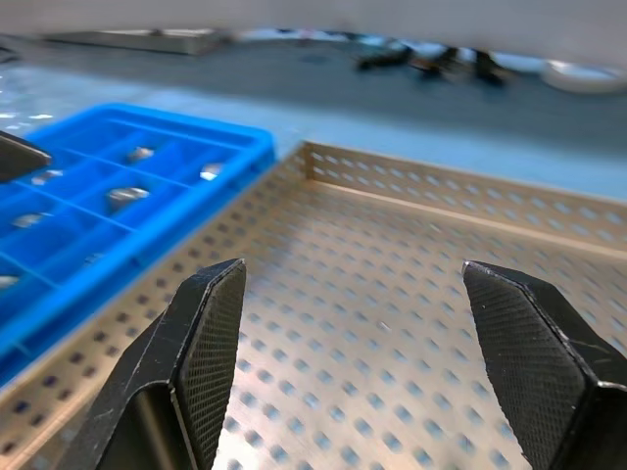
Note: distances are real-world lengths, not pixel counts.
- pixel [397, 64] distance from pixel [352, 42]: 162 millimeters
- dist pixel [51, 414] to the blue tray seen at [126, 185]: 189 millimeters
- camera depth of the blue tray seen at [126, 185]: 325 millimeters
